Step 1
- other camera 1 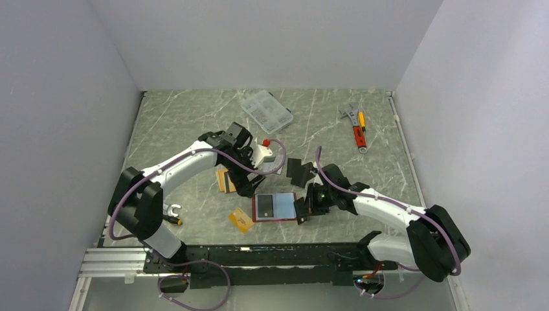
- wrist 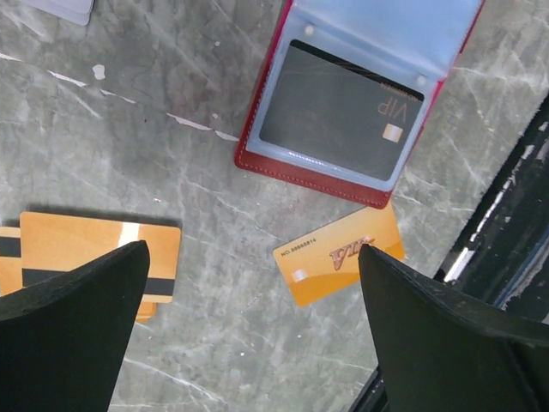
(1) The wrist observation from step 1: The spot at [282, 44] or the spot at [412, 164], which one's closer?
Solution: The spot at [282, 44], I think.
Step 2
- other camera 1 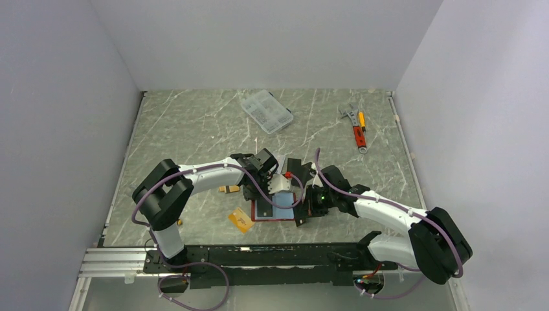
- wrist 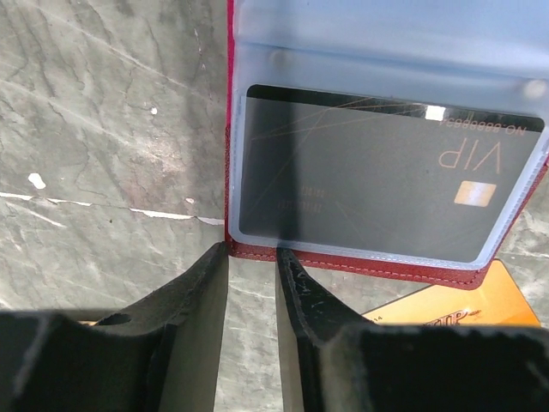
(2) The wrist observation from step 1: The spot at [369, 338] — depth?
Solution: It's roughly 29.5cm from the lens.
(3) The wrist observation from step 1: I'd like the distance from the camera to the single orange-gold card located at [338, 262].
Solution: It's roughly 25.8cm from the lens.
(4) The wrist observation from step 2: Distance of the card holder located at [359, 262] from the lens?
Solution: It's roughly 13.8cm from the lens.
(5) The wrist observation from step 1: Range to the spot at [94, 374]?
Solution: The spot at [94, 374] sits about 10.4cm away.
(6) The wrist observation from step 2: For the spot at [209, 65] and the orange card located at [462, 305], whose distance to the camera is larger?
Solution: The more distant is the orange card located at [462, 305].
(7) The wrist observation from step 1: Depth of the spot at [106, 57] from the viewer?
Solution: 18.1cm from the camera.
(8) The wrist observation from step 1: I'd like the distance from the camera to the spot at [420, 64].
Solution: Around 20.6cm.
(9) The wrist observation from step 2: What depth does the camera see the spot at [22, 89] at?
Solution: It's about 12.1cm away.
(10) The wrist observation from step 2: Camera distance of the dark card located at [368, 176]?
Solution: 11.7cm from the camera.
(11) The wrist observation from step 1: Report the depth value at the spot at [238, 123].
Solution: Roughly 20.8cm.
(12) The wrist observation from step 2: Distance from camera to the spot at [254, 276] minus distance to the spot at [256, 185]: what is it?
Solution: Depth difference is 4.1cm.
